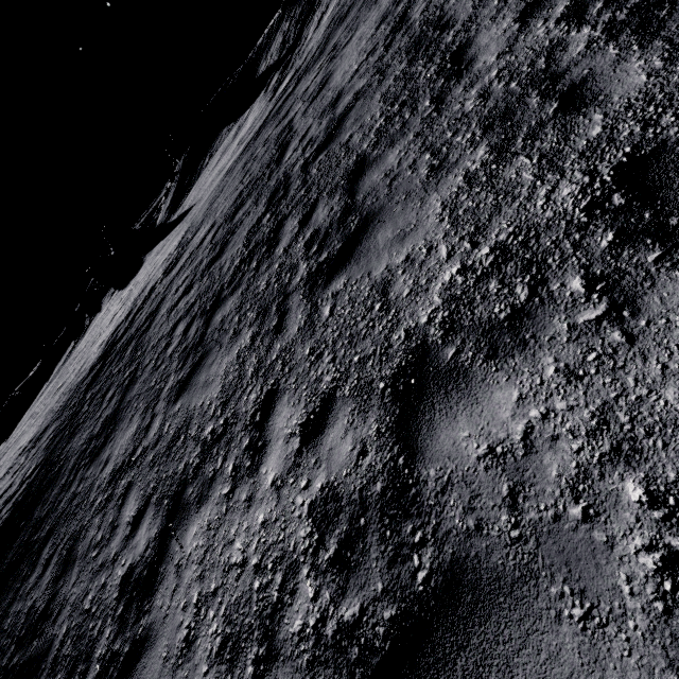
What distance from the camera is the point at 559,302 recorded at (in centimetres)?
238

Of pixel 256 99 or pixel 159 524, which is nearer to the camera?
pixel 159 524

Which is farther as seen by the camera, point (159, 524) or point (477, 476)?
point (159, 524)

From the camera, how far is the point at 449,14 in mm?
5977

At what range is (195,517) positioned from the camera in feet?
14.4

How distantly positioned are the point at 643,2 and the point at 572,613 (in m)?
4.93

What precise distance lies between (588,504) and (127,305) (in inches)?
777

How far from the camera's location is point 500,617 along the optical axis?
5.95 feet

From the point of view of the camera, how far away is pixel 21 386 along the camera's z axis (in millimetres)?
54156

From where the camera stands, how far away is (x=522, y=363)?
236 centimetres

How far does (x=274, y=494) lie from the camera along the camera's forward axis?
345cm

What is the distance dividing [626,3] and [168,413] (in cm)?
833

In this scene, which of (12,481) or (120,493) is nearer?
(120,493)

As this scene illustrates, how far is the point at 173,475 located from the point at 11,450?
858 inches

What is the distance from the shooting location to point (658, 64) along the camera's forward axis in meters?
2.72

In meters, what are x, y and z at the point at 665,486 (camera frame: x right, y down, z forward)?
(1.56, 0.70, 1.62)

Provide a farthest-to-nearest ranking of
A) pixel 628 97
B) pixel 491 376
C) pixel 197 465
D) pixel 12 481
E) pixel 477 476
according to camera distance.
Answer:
pixel 12 481, pixel 197 465, pixel 628 97, pixel 491 376, pixel 477 476

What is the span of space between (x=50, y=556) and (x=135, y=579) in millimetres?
4645

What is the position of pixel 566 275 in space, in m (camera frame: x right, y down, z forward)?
(1.62, -0.46, 2.44)

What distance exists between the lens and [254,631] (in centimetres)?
286

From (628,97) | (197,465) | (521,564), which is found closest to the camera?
(521,564)

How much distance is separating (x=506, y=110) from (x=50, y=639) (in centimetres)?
1048

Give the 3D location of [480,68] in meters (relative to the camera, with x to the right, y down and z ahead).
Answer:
(1.86, -3.60, 4.50)
